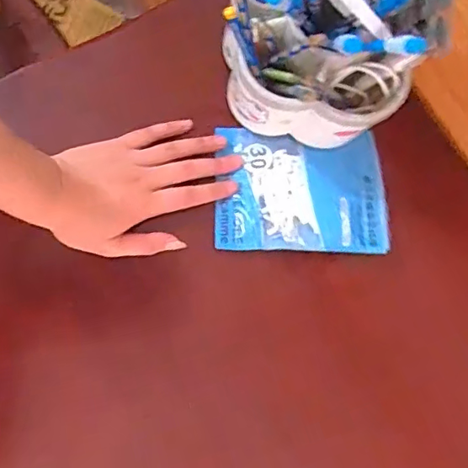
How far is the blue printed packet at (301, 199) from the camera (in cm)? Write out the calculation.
Edge pixels: (214, 207), (387, 207)
Actual size: about 15.2 cm
Size in the image = 387 - 214 = 173 px
Focal length: about 520 px
Depth = focal length * actual size / size in the image = 520 * 15.2 / 173 = 45.7 cm
